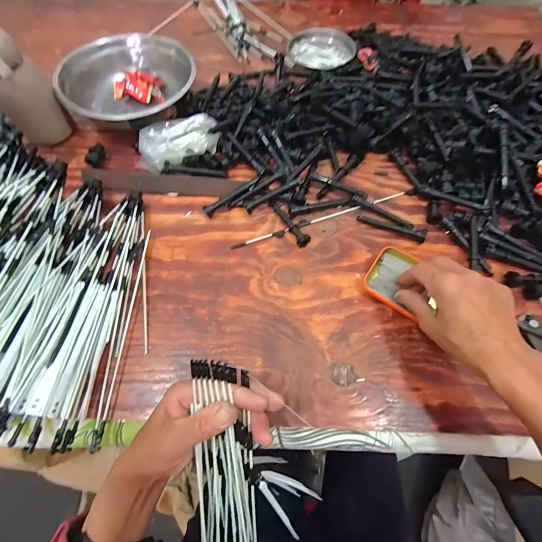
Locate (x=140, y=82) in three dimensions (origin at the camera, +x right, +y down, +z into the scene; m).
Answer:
(-0.241, -0.348, 0.556)

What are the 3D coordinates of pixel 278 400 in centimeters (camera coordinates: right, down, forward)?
(0.6, 11.3, 26.3)

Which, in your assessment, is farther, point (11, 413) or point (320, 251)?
point (320, 251)

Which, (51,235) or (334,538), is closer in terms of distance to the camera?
(51,235)

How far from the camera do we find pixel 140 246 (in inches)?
16.26

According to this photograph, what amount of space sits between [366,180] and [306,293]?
22.2 cm

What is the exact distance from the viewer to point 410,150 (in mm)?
501

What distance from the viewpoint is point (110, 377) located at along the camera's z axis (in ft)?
1.12

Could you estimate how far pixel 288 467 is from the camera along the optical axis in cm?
52.1

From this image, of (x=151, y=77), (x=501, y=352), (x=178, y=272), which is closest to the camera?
(x=501, y=352)

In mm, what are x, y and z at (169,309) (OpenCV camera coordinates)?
(-130, 49, 386)

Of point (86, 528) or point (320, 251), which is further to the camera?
point (320, 251)

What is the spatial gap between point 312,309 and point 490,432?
0.769 feet

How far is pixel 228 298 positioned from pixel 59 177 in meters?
0.25

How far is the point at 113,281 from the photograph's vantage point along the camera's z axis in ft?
1.23

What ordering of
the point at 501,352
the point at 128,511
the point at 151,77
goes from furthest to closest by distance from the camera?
the point at 151,77
the point at 128,511
the point at 501,352

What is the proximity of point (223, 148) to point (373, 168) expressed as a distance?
243 millimetres

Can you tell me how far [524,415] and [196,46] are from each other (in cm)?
82.3

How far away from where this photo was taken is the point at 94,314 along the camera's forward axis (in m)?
0.35

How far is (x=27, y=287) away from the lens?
33.8 centimetres

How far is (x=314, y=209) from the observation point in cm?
44.8

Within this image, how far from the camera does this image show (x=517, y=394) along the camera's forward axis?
9.57 inches

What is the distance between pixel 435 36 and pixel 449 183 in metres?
0.47
